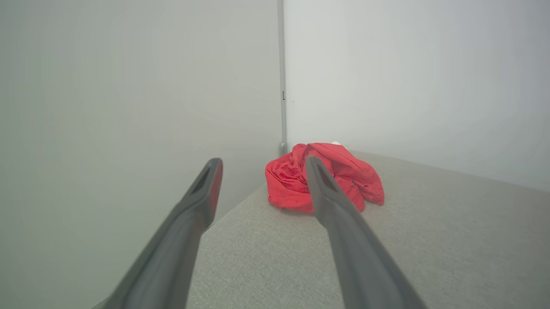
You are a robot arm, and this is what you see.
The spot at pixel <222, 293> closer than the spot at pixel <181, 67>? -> yes
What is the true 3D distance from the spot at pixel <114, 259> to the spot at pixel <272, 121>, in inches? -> Just about 25 inches.
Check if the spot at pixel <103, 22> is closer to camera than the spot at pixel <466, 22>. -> yes
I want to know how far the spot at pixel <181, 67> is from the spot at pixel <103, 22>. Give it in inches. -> Around 7 inches.
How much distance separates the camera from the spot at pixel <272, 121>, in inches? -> Roughly 34 inches.
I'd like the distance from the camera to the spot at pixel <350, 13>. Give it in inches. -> About 25 inches from the camera.
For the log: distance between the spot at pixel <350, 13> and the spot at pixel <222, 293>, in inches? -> They're about 30 inches apart.
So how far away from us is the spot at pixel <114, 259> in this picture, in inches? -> Close to 18 inches.
